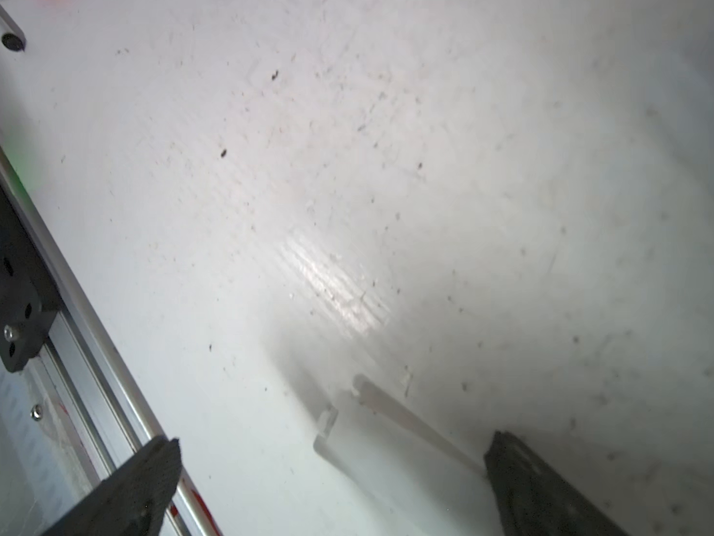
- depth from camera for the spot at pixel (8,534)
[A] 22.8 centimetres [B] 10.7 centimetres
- A
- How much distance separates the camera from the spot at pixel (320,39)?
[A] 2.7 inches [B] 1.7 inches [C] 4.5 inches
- C
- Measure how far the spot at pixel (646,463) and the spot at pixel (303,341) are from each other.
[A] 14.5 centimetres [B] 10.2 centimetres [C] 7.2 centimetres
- B
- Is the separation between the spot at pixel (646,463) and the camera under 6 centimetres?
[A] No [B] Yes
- A
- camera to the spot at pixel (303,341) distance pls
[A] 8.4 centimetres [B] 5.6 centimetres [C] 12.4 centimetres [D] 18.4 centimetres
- C
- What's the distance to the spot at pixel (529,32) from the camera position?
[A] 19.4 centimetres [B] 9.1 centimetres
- B
